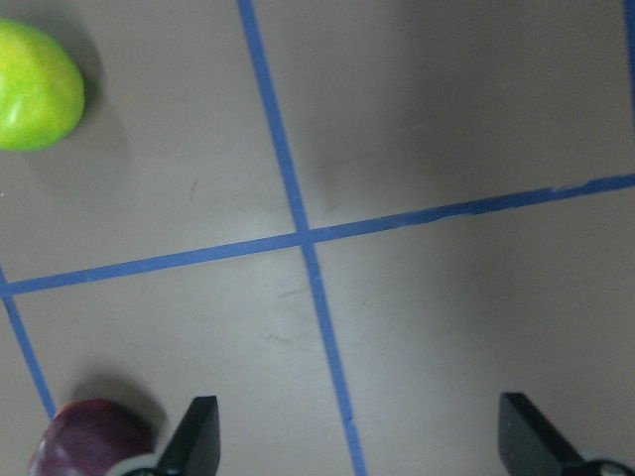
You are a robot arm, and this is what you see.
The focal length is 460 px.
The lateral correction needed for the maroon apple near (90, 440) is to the left.
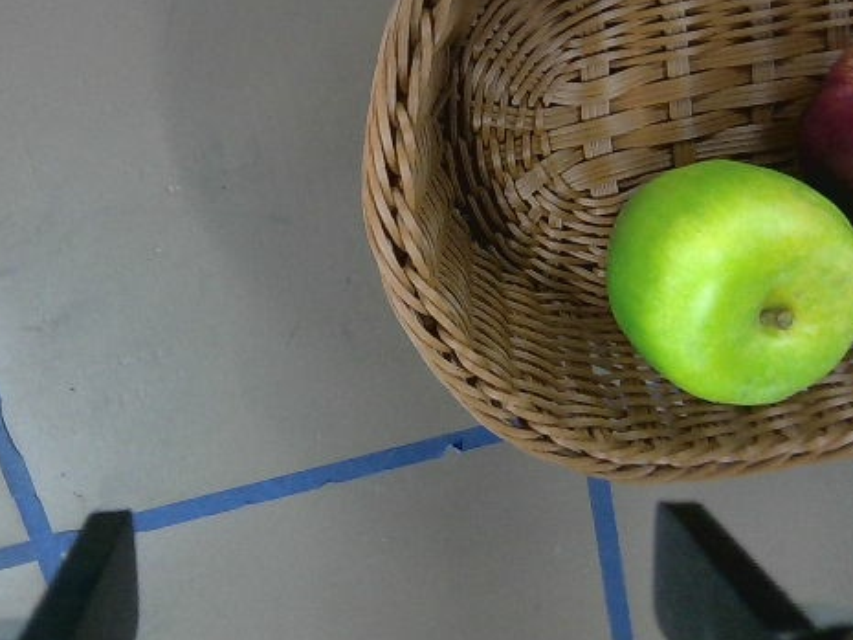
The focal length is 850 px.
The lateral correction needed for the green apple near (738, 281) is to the right.
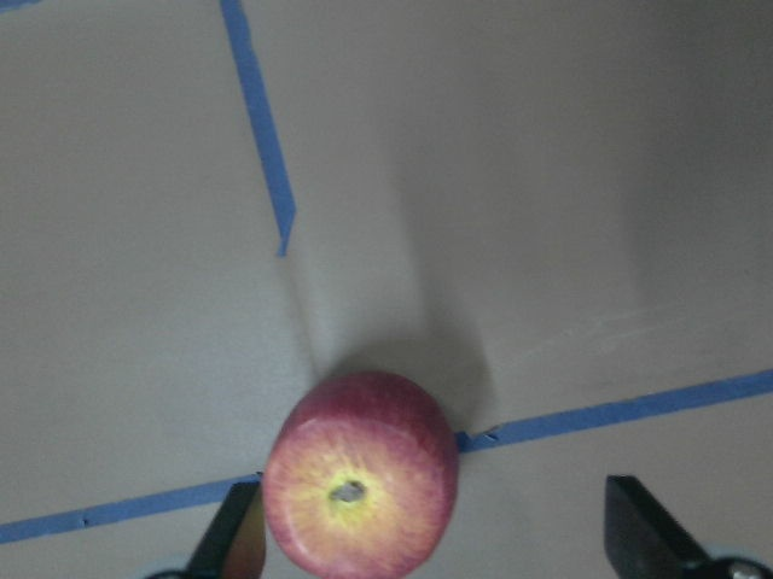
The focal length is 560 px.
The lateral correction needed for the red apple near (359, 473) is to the left.
